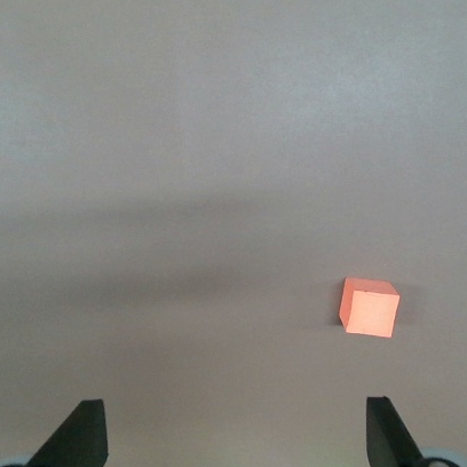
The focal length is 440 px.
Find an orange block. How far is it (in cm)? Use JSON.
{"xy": [371, 308], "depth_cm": 58.5}
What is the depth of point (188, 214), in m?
0.615
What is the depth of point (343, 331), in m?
0.652
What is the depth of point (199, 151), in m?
0.594
